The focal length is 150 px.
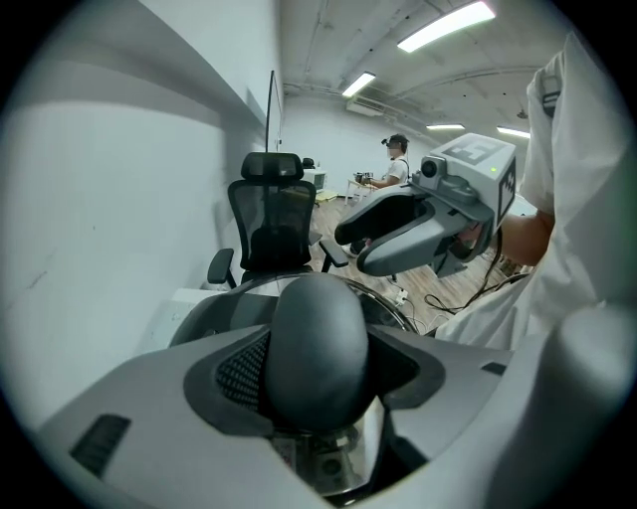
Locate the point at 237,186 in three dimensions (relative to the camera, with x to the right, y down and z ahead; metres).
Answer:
(-0.449, -0.367, 0.737)

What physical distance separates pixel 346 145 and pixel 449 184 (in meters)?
4.782

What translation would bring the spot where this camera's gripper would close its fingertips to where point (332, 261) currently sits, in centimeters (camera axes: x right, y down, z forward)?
(5.9, -0.9, 57.8)

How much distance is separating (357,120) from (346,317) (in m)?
5.257

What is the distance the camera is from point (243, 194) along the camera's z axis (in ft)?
2.519

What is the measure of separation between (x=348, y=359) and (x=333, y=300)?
0.037m

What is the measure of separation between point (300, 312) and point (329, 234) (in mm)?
2535

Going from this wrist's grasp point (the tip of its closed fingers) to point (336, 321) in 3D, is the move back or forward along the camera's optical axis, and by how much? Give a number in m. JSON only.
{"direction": "back", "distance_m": 0.026}

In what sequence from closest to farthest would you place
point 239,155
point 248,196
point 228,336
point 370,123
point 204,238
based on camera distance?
point 228,336
point 204,238
point 248,196
point 239,155
point 370,123

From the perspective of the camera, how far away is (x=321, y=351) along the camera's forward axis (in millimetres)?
71

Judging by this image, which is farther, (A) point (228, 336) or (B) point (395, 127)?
(B) point (395, 127)

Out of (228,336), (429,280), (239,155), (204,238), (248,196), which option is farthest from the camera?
(429,280)

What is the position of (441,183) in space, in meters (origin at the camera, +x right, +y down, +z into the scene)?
(0.114, -0.064, 0.109)

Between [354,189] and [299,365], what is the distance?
4651 mm

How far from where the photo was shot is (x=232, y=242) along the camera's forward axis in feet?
3.512

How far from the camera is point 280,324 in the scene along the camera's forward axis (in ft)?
0.266

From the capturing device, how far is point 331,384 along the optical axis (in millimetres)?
60

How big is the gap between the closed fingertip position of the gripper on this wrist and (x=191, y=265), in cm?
73.4

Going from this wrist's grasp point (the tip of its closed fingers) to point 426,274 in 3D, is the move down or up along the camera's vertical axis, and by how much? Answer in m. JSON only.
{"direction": "down", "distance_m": 0.272}

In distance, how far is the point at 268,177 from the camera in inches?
30.74

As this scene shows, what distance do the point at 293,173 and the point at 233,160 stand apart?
0.587 m

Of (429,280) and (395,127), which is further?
(395,127)

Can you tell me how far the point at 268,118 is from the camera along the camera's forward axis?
0.717 metres

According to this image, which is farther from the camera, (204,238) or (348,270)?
(348,270)

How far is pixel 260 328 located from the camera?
78mm

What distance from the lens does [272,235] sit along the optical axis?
0.900m

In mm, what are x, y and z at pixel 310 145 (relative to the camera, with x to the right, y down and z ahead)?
(-231, -2987, 3676)
